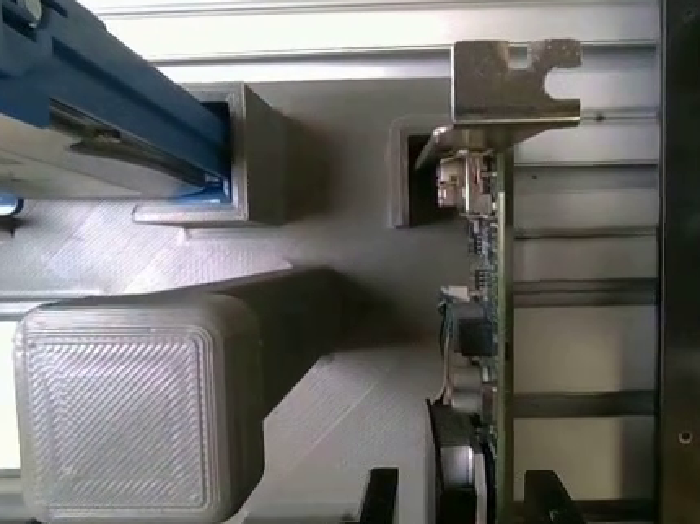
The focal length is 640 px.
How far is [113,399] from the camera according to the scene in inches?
3.15

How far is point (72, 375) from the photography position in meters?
0.081

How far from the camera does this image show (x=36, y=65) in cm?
9.8

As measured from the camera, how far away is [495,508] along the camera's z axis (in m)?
0.138

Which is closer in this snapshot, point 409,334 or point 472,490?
point 472,490

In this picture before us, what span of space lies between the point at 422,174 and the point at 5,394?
153 millimetres

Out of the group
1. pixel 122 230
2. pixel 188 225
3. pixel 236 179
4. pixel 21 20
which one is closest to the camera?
pixel 21 20

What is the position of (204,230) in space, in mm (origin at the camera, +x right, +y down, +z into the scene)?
(-49, -10, 225)

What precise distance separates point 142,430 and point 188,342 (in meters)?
0.012

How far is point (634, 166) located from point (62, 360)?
0.192 meters

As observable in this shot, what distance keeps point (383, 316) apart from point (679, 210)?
101 millimetres

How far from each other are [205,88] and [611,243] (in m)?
0.139

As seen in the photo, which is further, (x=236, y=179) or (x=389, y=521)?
(x=236, y=179)

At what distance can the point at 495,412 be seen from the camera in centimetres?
13.8

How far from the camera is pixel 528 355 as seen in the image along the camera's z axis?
21.9 centimetres

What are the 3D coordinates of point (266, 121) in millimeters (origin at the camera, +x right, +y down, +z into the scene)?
(-25, -42, 200)

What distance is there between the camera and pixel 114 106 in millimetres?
122

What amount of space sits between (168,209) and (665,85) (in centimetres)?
15.3

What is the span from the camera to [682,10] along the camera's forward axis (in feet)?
0.624

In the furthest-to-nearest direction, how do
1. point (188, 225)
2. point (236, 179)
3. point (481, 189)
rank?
point (188, 225) → point (236, 179) → point (481, 189)

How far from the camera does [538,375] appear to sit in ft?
0.718

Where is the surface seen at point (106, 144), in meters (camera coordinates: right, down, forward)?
(-0.048, -0.023, 0.134)

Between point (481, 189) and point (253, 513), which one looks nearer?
point (481, 189)
